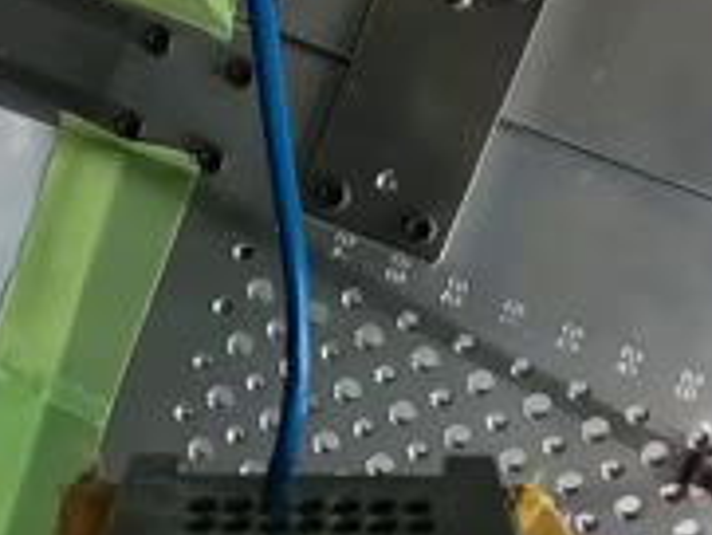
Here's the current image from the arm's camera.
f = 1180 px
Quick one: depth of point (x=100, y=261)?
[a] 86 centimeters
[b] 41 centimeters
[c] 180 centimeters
[b] 41 centimeters

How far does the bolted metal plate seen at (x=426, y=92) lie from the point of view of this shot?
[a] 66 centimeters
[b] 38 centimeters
[b] 38 centimeters

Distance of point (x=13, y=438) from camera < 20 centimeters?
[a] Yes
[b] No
[b] No

